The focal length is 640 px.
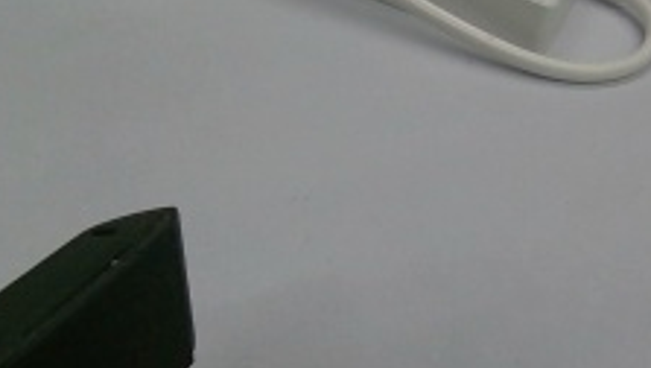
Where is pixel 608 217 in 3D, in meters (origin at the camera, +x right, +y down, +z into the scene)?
(0.088, 0.010, 0.186)

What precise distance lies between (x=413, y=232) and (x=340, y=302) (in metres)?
0.032

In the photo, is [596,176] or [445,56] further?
[445,56]

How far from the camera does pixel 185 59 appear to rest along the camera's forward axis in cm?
22.9

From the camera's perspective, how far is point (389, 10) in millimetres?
256

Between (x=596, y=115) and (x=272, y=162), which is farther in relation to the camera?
(x=596, y=115)

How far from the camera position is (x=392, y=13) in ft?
0.835

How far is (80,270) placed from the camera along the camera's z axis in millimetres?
80

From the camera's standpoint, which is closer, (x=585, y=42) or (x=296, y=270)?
(x=296, y=270)

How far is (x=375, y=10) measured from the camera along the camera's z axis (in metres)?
0.256

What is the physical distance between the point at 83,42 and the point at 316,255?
0.384 feet

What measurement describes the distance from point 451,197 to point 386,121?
37mm

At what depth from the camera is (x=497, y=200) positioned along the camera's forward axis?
0.621ft

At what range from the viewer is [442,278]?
16.9 cm

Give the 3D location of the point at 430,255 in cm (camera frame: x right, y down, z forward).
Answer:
(3.0, 2.0, 17.5)

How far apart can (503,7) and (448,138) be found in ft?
0.203

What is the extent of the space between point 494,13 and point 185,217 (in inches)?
5.34

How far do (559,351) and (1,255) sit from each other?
0.466 ft

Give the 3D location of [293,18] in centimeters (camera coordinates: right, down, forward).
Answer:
(-1.1, -6.2, 24.8)

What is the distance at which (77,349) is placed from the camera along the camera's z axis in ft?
0.239

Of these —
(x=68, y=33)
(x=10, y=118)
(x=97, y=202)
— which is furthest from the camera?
(x=68, y=33)

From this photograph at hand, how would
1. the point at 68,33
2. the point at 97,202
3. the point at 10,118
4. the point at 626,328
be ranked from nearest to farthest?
the point at 626,328, the point at 97,202, the point at 10,118, the point at 68,33

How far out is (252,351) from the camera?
154mm
